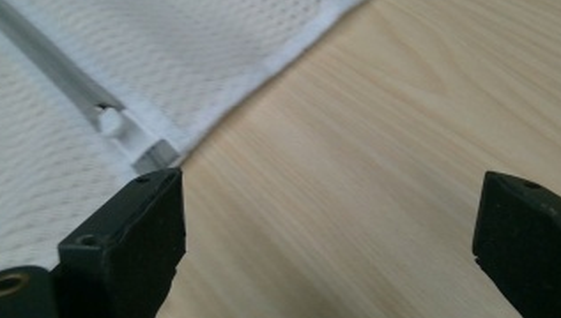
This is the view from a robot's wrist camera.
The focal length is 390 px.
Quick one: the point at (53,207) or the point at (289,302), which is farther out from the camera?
It's the point at (53,207).

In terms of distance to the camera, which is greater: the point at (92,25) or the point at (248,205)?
The point at (92,25) is further.

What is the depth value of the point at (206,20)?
20.5 centimeters.

